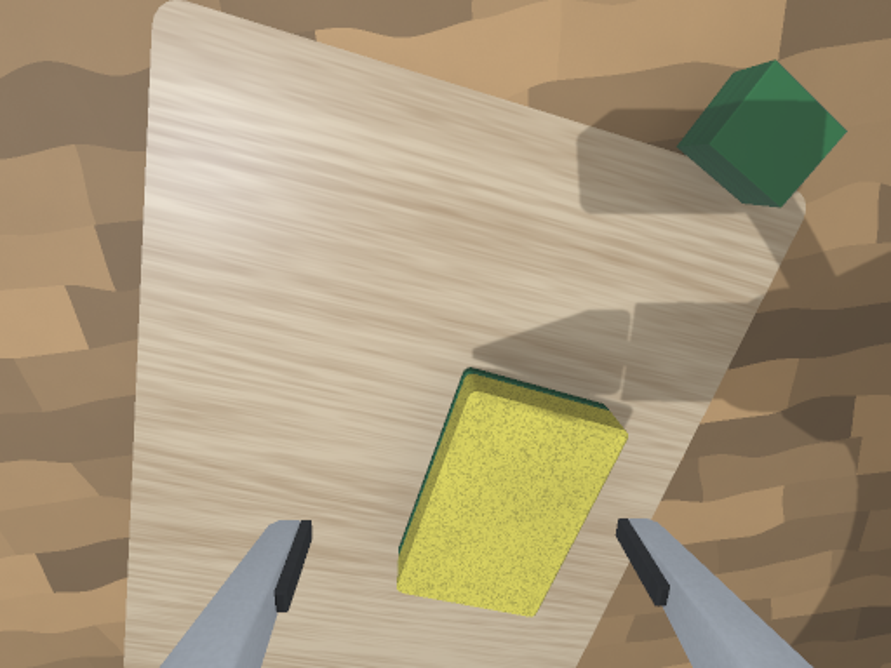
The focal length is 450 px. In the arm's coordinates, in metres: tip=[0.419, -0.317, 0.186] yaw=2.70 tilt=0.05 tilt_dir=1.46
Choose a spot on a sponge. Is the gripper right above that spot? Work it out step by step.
Sponge: pixel (505, 493)
Going straight down, the gripper lands at: (440, 342)
Error right in the image ≈ 0.029 m
Error up in the image ≈ -0.059 m
Image right, in the arm's axes = (cos(yaw), sin(yaw)) = (cos(2.70), sin(2.70)) = (-0.904, 0.427)
Image up, in the arm's axes = (-sin(yaw), cos(yaw)) = (-0.427, -0.904)
Move = error right · image right + error up · image up = 0.029 · (-0.904, 0.427) + (-0.059) · (-0.427, -0.904) = (-0.001, 0.066) m
Target = tip + move = (0.419, -0.317) + (-0.001, 0.066) = (0.418, -0.251) m
Distance to move = √((-0.001)² + 0.066²) = 0.066 m
Lined up (within 0.02 m)? 0.066 ≥ 0.02, so no
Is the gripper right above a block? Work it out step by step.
Block: pixel (761, 136)
Going straight down, the gripper lands at: (440, 342)
Error right in the image ≈ 0.106 m
Error up in the image ≈ 0.084 m
Image right, in the arm's axes = (cos(yaw), sin(yaw)) = (cos(2.70), sin(2.70)) = (-0.904, 0.427)
Image up, in the arm's axes = (-sin(yaw), cos(yaw)) = (-0.427, -0.904)
Move = error right · image right + error up · image up = 0.106 · (-0.904, 0.427) + 0.084 · (-0.427, -0.904) = (-0.132, -0.031) m
Target = tip + move = (0.419, -0.317) + (-0.132, -0.031) = (0.287, -0.348) m
Distance to move = √((-0.132)² + (-0.031)²) = 0.136 m
Lined up (within 0.02 m)? 0.136 ≥ 0.02, so no
